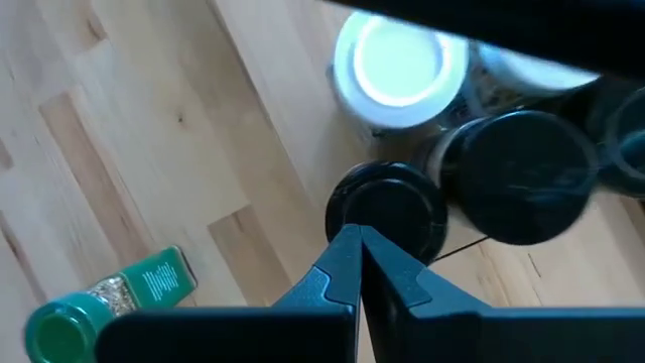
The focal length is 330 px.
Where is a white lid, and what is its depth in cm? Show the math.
Pixel: (399, 61)
Endpoints: (334, 60), (457, 92)
Apparent size = sqrt((457 - 334)**2 + (92 - 60)**2) = 127 px
Real size ~ 4.3 cm
Depth = focal length * real size / apparent size = 330 * 4.3 / 127 = 11.2 cm
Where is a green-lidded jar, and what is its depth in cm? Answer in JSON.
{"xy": [155, 282], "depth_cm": 23.2}
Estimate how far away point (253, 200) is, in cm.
27.1
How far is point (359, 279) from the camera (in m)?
0.07
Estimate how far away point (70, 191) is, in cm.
28.4
